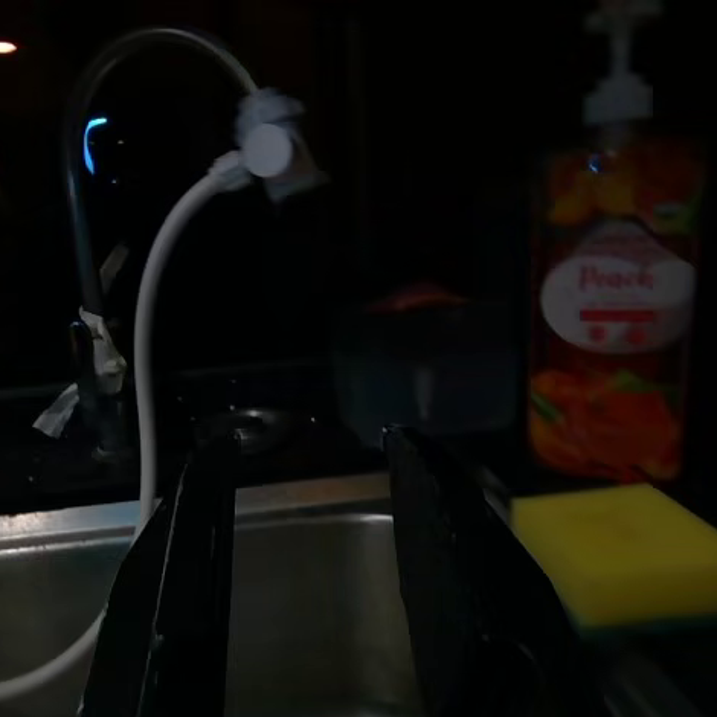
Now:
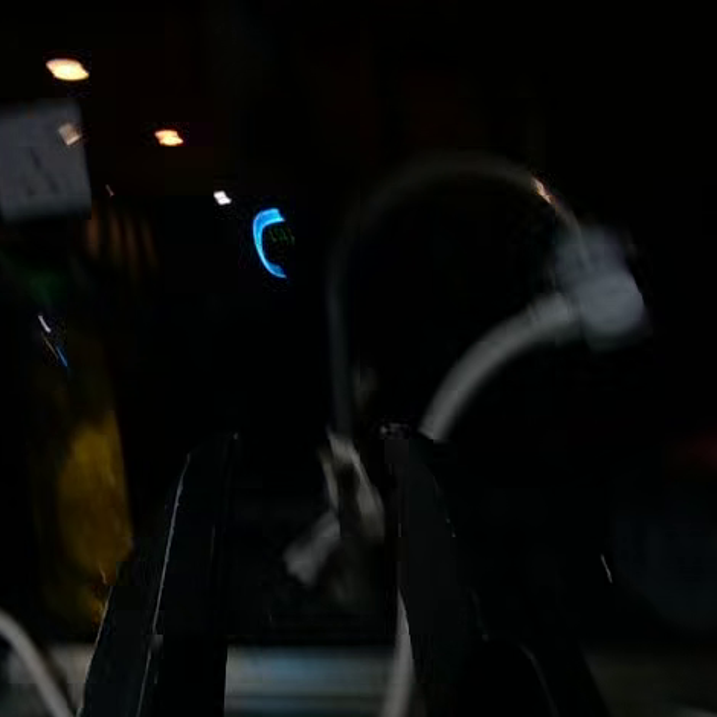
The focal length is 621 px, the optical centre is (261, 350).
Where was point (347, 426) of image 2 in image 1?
[94, 299]
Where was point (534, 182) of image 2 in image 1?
[221, 48]
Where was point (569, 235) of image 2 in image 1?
[247, 97]
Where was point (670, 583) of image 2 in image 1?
[369, 410]
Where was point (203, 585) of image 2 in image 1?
on the gripper
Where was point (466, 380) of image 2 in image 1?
[164, 232]
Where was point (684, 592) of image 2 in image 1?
[378, 416]
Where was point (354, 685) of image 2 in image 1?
[105, 524]
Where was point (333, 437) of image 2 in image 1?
[79, 307]
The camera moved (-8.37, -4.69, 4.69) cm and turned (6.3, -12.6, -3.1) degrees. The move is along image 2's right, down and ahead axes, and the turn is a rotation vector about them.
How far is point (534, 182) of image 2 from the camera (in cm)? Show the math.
In image 1: (221, 48)
Lens distortion: small
Without the rotation = (221, 48) rotated by (-6.3, 12.6, 3.1) degrees = (371, 127)
Shift in x = 371 - 534 = -163 px
Pixels from centre = 371 - 261 = 110 px
Depth = (focal length × move right - pixels from centre × move ahead) / shift = (621 × (-8.37) - 110 × 4.69) / (-163) = (-5197.77 - 515.9) / (-163) = -5713.67 / (-163) = 35.1 cm
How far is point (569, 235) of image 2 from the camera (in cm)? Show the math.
In image 1: (247, 97)
Lens distortion: small
Without the rotation = (247, 97) rotated by (-6.3, 12.6, 3.1) degrees = (395, 173)
Shift in x = 395 - 569 = -174 px
Pixels from centre = 395 - 261 = 134 px
Depth = (focal length × move right - pixels from centre × move ahead) / shift = (621 × (-8.37) - 134 × 4.69) / (-174) = (-5197.77 - 628.46) / (-174) = -5826.23 / (-174) = 33.5 cm
